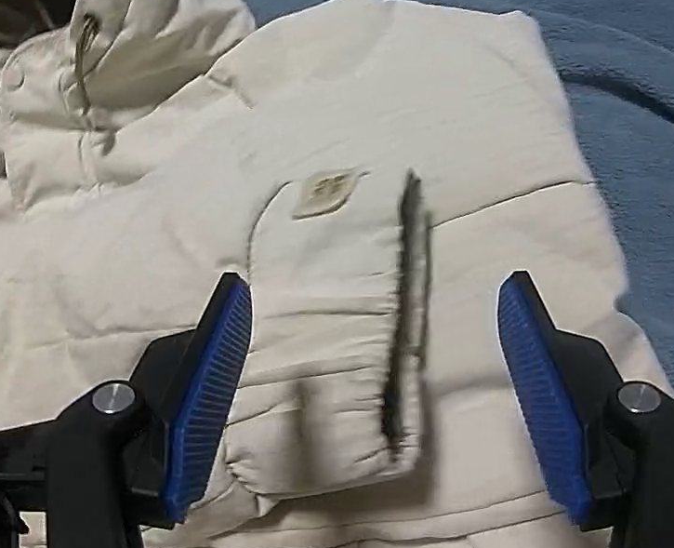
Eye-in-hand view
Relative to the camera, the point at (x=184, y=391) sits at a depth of 8.4 centimeters.
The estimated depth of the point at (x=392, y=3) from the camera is 30.8 centimeters.
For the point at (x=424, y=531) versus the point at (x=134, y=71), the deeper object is the point at (x=134, y=71).
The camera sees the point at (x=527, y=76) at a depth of 24.2 centimeters.
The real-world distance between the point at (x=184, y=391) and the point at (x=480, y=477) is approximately 11.7 centimeters.
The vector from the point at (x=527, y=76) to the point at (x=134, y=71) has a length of 22.2 centimeters.
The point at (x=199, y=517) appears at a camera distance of 17.4 centimeters.
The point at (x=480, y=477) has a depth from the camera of 16.9 centimeters.
